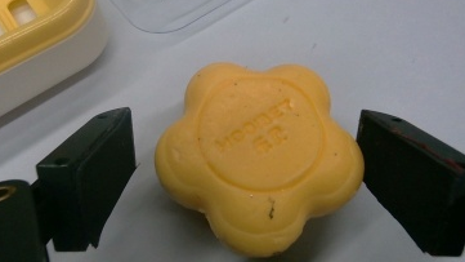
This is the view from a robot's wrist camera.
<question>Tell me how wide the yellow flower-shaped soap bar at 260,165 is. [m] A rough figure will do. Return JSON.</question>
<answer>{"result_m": 0.06}</answer>
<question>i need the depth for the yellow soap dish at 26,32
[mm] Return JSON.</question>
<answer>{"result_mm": 103}</answer>
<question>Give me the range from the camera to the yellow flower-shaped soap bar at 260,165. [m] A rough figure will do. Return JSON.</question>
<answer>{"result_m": 0.08}</answer>
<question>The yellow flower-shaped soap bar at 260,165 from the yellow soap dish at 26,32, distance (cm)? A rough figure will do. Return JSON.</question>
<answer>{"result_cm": 10}</answer>
